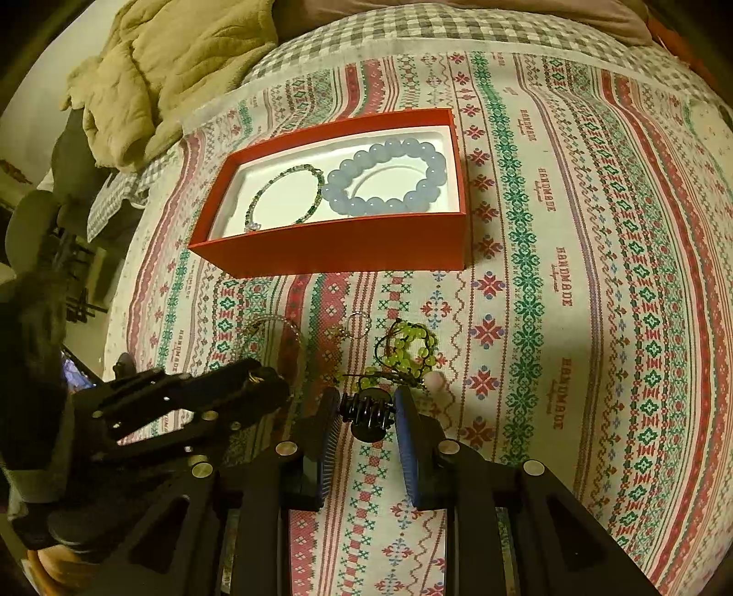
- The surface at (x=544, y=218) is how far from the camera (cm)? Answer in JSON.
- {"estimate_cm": 15.3}
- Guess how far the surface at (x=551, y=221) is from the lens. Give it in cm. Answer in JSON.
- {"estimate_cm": 15.1}
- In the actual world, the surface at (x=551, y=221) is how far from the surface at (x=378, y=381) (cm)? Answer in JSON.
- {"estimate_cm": 15.5}
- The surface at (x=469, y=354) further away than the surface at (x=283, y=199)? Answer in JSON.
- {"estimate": false}
